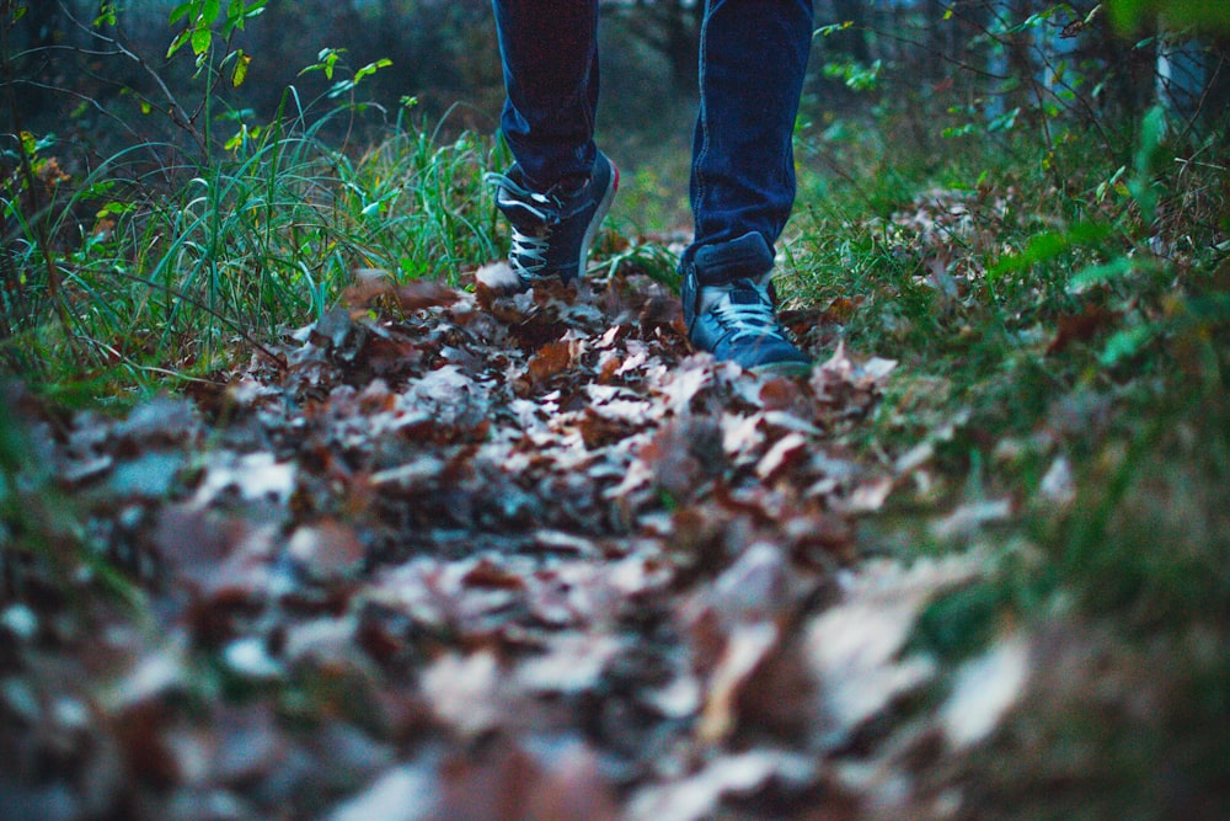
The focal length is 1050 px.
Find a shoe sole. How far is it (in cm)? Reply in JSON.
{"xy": [597, 219], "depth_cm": 157.4}
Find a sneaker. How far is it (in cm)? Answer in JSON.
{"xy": [738, 308], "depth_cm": 125.9}
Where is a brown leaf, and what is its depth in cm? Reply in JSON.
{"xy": [327, 550], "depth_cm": 81.6}
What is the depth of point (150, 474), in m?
0.868
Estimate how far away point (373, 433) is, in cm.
101.3
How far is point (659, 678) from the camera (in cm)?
74.9
